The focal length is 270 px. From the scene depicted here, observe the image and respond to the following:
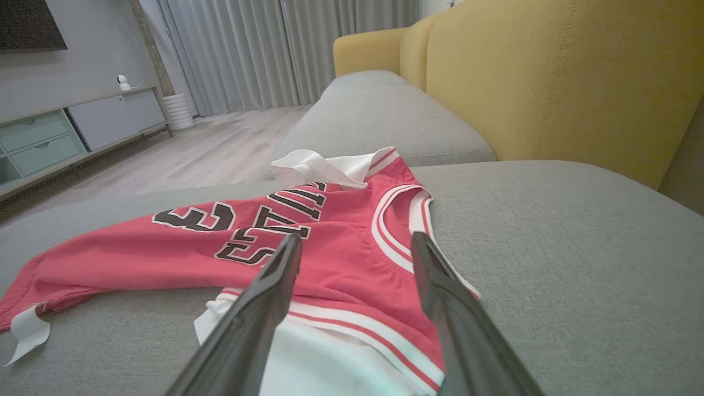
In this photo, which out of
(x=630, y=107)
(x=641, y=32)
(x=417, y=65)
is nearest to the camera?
(x=641, y=32)

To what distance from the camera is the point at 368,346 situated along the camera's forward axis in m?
0.166

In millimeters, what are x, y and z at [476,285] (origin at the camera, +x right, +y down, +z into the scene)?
(95, 50, 208)

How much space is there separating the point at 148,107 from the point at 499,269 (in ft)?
10.558

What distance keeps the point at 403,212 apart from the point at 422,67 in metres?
1.539

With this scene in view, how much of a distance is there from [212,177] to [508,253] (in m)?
1.701

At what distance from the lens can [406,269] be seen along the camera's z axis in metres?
0.210

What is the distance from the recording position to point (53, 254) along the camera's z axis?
0.871 ft

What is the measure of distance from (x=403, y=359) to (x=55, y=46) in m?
3.178

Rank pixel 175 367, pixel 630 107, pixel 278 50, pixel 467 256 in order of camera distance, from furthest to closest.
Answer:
pixel 278 50 > pixel 630 107 > pixel 467 256 > pixel 175 367

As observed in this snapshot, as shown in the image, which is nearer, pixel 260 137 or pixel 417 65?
pixel 417 65

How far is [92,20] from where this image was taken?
2.230 m

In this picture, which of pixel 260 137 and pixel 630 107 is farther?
pixel 260 137

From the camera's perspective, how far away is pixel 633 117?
18.18 inches

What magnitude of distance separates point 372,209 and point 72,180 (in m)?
2.677

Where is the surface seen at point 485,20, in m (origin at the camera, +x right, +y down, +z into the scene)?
(0.337, -0.508, 0.670)

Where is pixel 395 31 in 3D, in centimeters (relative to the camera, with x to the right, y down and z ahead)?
(39.0, -173.0, 244.1)

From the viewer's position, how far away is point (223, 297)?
0.203 meters

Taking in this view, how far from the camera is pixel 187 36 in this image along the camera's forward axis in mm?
3194

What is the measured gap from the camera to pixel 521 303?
0.192m

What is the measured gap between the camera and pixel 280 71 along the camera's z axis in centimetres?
337.8

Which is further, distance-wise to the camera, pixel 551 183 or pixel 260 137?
pixel 260 137

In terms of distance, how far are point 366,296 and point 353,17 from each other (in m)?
3.748
